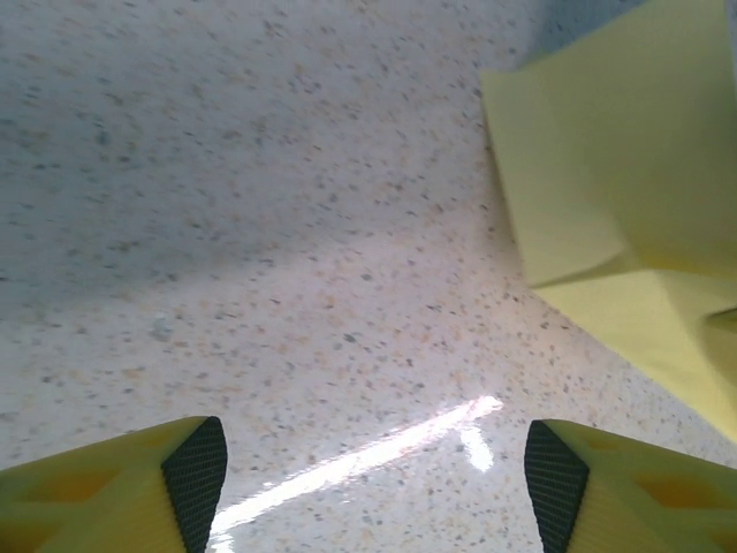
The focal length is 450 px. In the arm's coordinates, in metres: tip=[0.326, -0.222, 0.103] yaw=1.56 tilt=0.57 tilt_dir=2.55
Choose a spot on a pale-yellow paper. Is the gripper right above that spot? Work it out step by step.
Pale-yellow paper: at (613, 131)
Where the gripper would land: (298, 359)
Gap right in the picture ≈ 0.128 m
Gap up in the picture ≈ 0.096 m
Picture right, in the arm's axes = (cos(yaw), sin(yaw)) = (cos(1.56), sin(1.56)) = (0.011, 1.000)
Picture up, in the arm's axes = (-sin(yaw), cos(yaw)) = (-1.000, 0.011)
Move = gap right × picture right + gap up × picture up = 0.128 × (0.011, 1.000) + 0.096 × (-1.000, 0.011) = (-0.095, 0.129) m
New position = tip + move = (0.326, -0.222) + (-0.095, 0.129) = (0.231, -0.093) m
Length of the move = √((-0.095)² + 0.129²) = 0.160 m
Lined up (within 0.02 m)? 0.160 ≥ 0.02, so no
